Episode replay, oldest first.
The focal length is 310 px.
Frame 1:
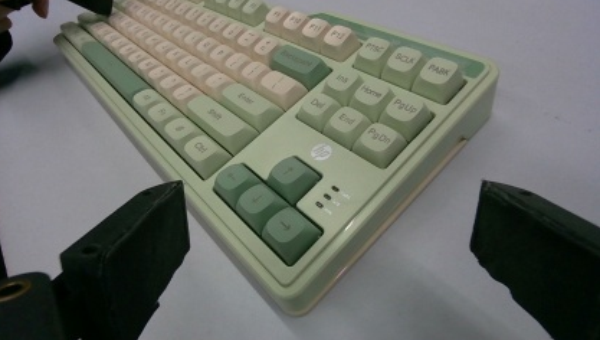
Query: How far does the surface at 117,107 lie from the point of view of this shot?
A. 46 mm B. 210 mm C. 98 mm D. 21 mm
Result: B. 210 mm
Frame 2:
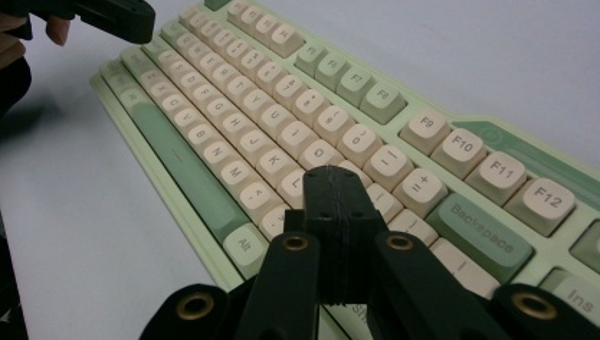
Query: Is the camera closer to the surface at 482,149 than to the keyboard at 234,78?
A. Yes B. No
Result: A. Yes
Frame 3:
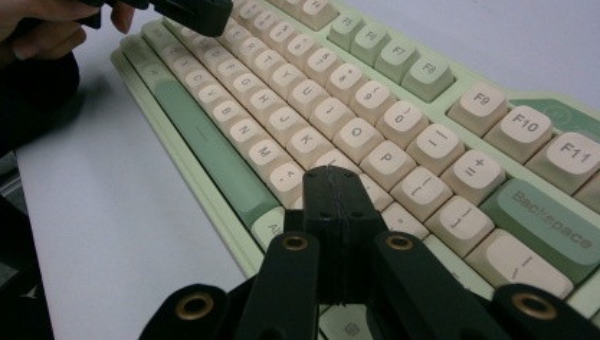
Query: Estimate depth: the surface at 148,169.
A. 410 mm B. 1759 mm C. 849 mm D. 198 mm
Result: D. 198 mm
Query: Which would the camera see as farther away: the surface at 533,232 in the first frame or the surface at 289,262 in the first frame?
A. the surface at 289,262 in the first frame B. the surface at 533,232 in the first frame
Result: A. the surface at 289,262 in the first frame
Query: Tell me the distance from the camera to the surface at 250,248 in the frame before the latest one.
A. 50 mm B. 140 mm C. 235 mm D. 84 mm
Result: B. 140 mm
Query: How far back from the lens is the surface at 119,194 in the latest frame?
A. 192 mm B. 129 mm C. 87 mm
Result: A. 192 mm
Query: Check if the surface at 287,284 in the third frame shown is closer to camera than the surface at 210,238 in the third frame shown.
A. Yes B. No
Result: A. Yes
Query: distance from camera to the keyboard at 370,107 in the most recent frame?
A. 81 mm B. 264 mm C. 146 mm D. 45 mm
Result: C. 146 mm
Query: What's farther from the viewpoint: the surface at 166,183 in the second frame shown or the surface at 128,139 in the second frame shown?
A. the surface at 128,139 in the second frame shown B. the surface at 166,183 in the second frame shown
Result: A. the surface at 128,139 in the second frame shown
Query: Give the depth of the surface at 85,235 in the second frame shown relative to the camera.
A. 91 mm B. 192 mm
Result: B. 192 mm
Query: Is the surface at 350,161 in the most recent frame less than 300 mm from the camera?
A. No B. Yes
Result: B. Yes
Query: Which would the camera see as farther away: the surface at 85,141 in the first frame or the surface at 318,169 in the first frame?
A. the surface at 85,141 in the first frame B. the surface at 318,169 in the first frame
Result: A. the surface at 85,141 in the first frame
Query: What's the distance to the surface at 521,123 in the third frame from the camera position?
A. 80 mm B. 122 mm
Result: B. 122 mm
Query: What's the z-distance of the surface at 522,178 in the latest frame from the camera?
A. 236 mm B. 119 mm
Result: B. 119 mm
